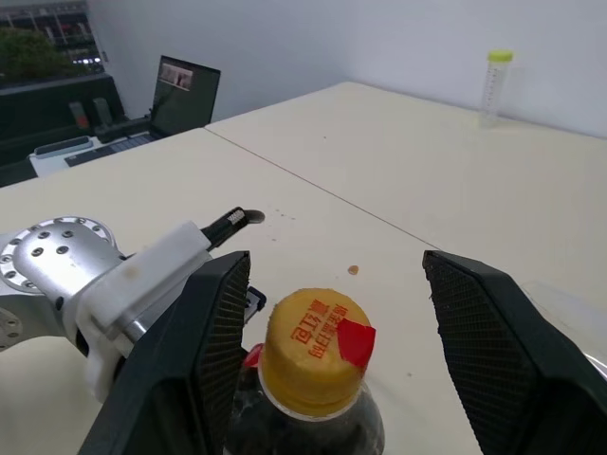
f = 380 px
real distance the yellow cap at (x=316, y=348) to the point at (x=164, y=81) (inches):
43.6
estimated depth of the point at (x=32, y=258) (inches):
7.8
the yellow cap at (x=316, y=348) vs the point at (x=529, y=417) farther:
yellow cap at (x=316, y=348)
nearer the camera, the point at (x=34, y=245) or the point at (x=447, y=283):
point at (x=447, y=283)
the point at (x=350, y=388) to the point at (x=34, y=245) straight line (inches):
7.7
